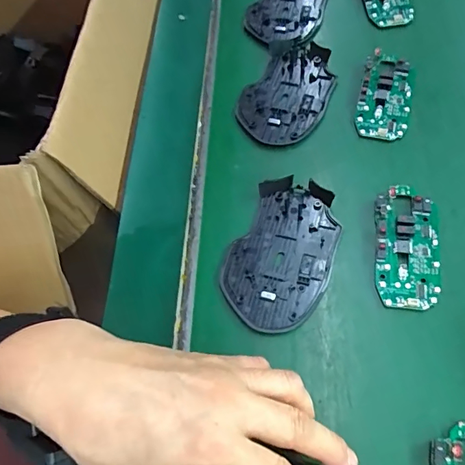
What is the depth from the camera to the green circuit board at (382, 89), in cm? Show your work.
Edges: (394, 56), (377, 139)
Actual size parallel to the image plane ≈ 7.5 cm
Size in the image = √((394 − 377)² + (139 − 56)²) = 85 px
Focal length ≈ 420 px
Depth = focal length × actual size ÷ size in the image = 420 × 7.5 ÷ 85 = 37.1 cm
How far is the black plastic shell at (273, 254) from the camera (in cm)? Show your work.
Edges: (319, 185), (248, 328)
Actual size parallel to the image plane ≈ 11.7 cm
Size in the image = √((319 − 248)² + (328 − 185)²) = 160 px
Depth = focal length × actual size ÷ size in the image = 420 × 11.7 ÷ 160 = 30.7 cm
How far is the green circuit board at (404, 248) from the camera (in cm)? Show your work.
Edges: (406, 185), (406, 309)
Actual size parallel to the image plane ≈ 9.1 cm
Size in the image = 309 − 185 = 124 px
Depth = focal length × actual size ÷ size in the image = 420 × 9.1 ÷ 124 = 30.8 cm
